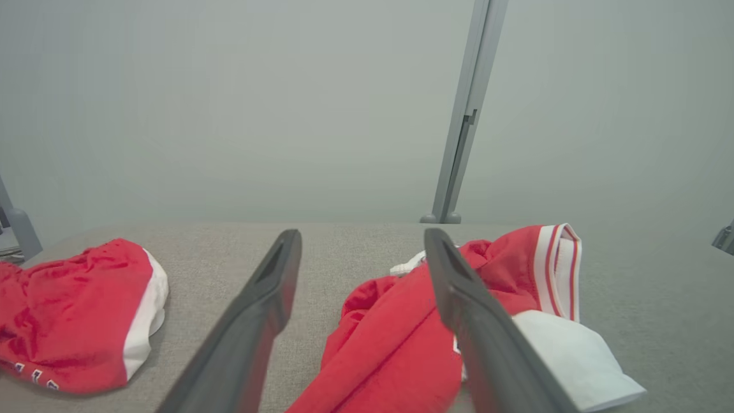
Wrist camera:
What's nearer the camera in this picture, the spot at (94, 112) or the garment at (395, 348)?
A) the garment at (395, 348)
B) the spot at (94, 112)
A
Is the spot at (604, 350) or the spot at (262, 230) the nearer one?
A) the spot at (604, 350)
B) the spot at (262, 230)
A
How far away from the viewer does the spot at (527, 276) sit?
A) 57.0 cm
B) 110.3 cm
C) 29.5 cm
C
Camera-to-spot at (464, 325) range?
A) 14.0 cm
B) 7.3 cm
B
